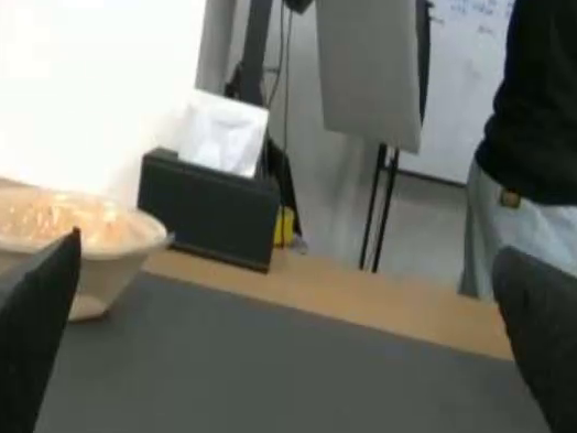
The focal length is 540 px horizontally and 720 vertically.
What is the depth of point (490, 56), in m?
2.69
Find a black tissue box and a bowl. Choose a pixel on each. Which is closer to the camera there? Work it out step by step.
Black tissue box: pixel (220, 215), depth: about 74.9 cm
Bowl: pixel (30, 220), depth: about 51.7 cm
Comparison: 51.7 < 74.9
Answer: bowl
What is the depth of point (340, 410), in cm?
45.8
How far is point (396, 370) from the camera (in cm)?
55.3
